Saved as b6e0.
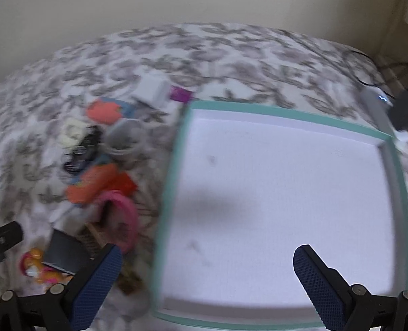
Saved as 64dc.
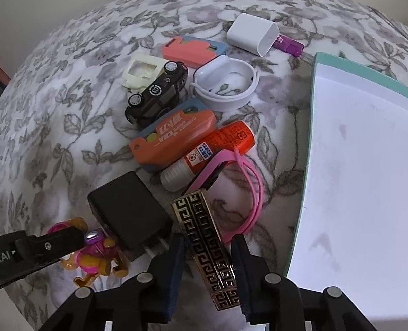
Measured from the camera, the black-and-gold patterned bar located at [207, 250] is 0.108 metres away.
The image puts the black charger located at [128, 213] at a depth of 0.124 metres.
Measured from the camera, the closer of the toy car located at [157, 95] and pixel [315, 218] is pixel [315, 218].
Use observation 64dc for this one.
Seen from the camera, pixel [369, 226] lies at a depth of 0.115 metres.
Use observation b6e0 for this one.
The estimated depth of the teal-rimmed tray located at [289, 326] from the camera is 0.128 metres.
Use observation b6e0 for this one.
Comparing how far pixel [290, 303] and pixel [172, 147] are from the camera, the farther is pixel [172, 147].
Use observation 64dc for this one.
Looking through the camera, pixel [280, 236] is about 0.132 metres away.
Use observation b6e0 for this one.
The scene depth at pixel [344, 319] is 0.047 metres.
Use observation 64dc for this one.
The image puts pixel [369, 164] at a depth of 0.131 metres.
